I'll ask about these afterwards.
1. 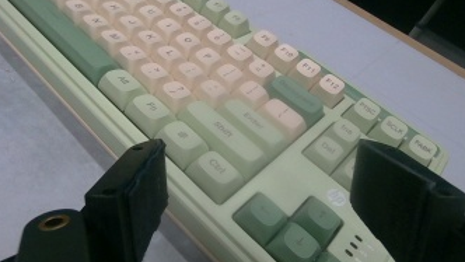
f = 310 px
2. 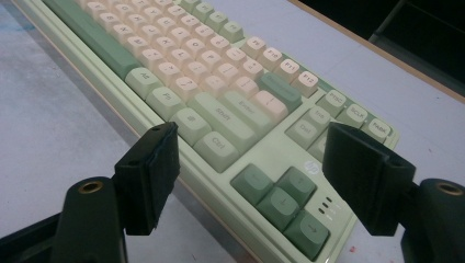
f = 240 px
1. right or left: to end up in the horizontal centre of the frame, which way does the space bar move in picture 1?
right
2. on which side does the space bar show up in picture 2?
left
